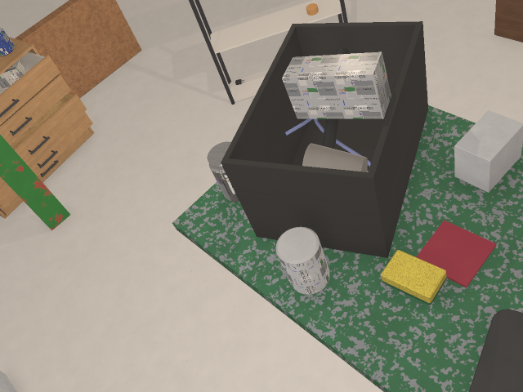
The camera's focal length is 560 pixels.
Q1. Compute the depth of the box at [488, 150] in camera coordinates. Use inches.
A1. 38.0 inches

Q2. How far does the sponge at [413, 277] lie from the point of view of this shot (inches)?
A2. 36.1 inches

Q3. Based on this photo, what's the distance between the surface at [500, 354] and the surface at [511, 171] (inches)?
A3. 14.4 inches

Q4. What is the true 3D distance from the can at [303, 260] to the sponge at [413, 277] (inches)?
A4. 7.4 inches

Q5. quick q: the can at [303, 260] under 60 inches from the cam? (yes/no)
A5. yes

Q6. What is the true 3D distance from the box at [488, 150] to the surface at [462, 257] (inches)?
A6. 7.6 inches

